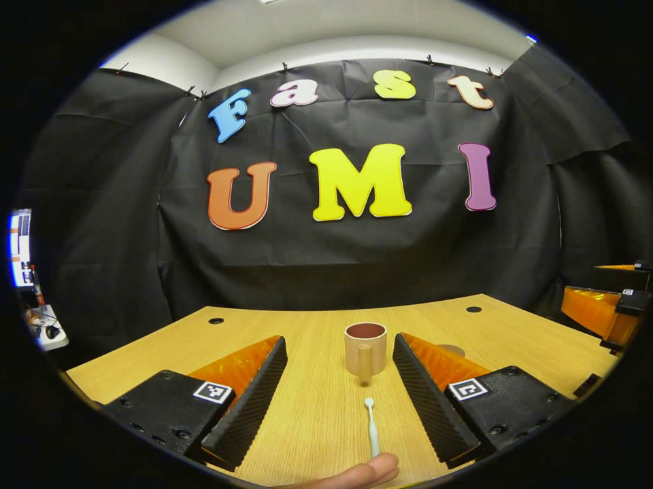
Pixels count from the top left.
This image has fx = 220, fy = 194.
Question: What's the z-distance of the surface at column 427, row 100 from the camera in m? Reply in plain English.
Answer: The distance from the camera to the surface at column 427, row 100 comes out to 0.66 metres.

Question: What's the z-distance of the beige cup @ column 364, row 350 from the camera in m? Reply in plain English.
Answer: The distance from the camera to the beige cup @ column 364, row 350 comes out to 0.27 metres.

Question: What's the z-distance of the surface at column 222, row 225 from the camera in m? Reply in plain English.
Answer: The distance from the camera to the surface at column 222, row 225 comes out to 0.74 metres.

